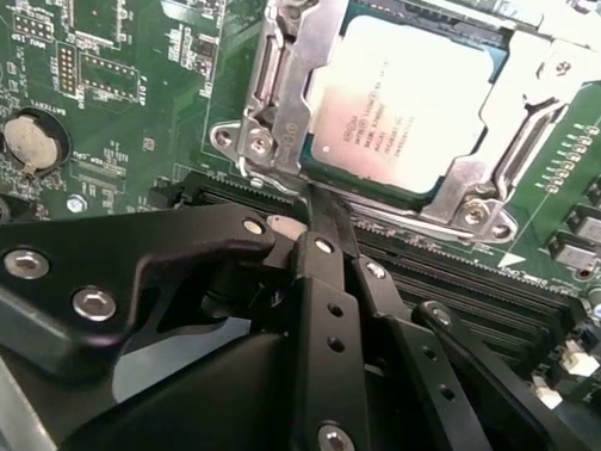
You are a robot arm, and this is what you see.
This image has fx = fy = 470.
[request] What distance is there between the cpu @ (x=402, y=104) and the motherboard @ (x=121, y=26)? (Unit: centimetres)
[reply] 8.7 centimetres
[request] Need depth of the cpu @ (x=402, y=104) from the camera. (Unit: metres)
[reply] 0.131 metres
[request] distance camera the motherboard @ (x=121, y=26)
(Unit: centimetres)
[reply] 14.1 centimetres
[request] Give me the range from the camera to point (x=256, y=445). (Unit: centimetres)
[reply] 6.7 centimetres
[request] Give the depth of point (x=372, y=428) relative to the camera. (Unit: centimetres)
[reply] 8.0 centimetres
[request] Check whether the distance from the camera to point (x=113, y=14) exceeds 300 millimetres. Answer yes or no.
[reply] no
